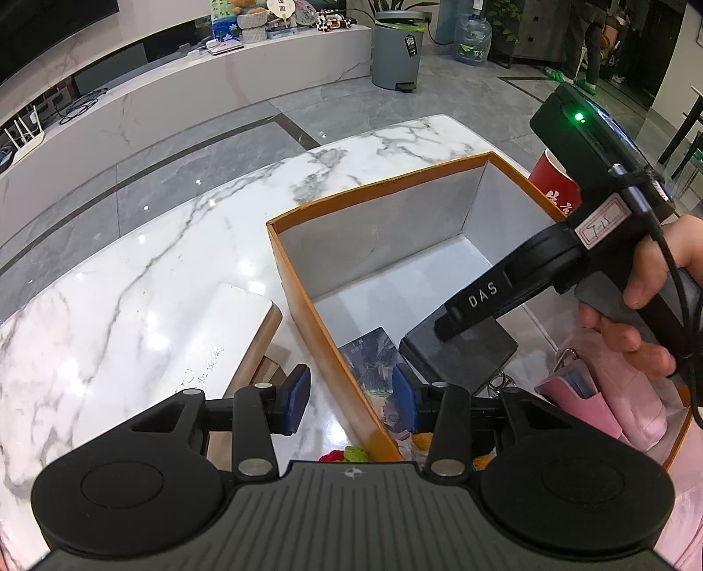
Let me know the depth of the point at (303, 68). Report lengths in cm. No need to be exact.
129
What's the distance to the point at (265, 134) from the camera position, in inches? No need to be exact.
46
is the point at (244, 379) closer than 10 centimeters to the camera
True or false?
false
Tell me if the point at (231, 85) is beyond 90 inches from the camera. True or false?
false
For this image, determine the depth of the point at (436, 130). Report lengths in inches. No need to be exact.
19
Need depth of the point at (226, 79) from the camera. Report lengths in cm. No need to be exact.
114
